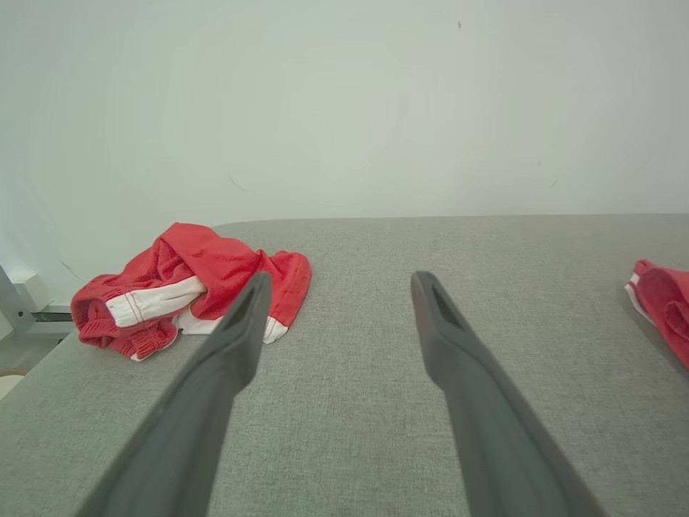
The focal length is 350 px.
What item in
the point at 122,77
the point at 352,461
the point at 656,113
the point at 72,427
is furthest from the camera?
the point at 122,77

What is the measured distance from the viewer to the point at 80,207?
0.739 m

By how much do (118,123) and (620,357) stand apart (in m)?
0.806

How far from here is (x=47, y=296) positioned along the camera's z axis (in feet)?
2.807

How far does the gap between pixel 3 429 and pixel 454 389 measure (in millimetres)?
340

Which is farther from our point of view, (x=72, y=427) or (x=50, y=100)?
(x=50, y=100)

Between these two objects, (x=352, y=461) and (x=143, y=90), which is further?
(x=143, y=90)

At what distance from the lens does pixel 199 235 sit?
1.112ft

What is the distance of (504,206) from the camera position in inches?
25.42

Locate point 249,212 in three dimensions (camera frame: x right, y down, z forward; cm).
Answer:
(-18.7, -9.0, 70.3)

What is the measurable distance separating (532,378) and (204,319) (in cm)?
26.1

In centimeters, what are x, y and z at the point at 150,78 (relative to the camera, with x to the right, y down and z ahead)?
(-33.7, -31.3, 61.1)

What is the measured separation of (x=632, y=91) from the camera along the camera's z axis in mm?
547

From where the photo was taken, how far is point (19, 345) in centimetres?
76.9

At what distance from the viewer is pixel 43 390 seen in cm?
27.1

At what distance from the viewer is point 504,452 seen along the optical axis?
0.063 m

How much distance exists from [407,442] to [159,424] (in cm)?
17.8

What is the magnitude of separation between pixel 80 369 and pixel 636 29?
0.815 m

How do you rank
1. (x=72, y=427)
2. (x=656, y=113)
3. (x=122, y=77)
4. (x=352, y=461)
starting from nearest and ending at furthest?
(x=352, y=461), (x=72, y=427), (x=656, y=113), (x=122, y=77)

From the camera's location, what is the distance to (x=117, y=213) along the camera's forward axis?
0.735m

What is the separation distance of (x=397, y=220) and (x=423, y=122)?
21.8 centimetres

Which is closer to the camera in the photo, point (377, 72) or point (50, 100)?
point (377, 72)

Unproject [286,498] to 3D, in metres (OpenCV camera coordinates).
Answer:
(-0.032, 0.132, 0.184)
